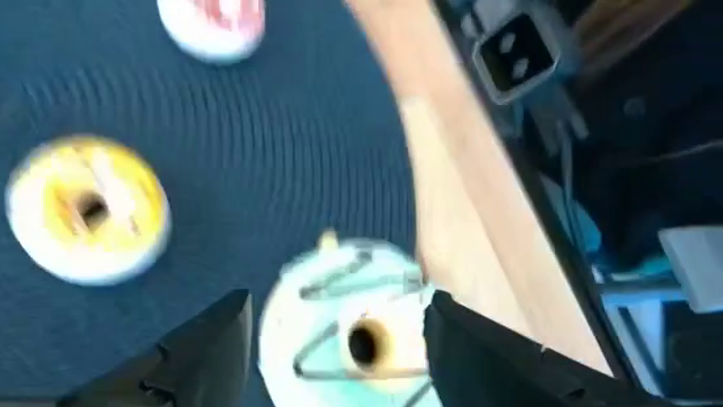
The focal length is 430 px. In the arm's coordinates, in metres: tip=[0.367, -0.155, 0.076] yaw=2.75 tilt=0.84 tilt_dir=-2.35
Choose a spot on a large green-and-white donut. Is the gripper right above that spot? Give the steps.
Large green-and-white donut: at (351, 353)
Where the gripper would land: (270, 350)
Offset right in the image ~ 0.032 m
Offset up in the image ~ 0.000 m
Image right, in the arm's axes = (cos(yaw), sin(yaw)) = (cos(2.75), sin(2.75)) = (-0.924, 0.382)
Image up, in the arm's axes = (-sin(yaw), cos(yaw)) = (-0.382, -0.924)
Move = offset right * image right + offset up * image up = 0.032 * (-0.924, 0.382) + 0.000 * (-0.382, -0.924) = (-0.030, 0.012) m
Goal = tip + move = (0.367, -0.155) + (-0.030, 0.012) = (0.337, -0.143) m
Distance to move = sqrt((-0.030)**2 + 0.012**2) = 0.032 m
Lined up (within 0.02 m)? 0.032 >= 0.02, so no
